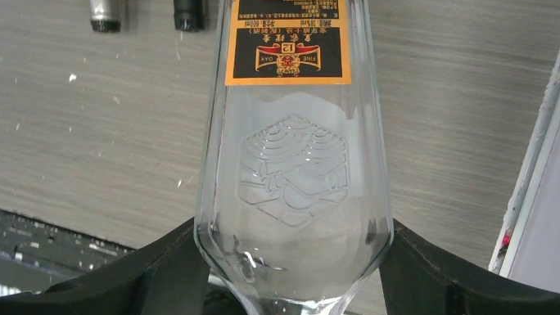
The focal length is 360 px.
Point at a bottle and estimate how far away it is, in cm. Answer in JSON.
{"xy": [294, 218], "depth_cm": 11.0}
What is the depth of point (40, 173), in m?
0.45
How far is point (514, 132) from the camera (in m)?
0.34
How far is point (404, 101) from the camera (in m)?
0.36
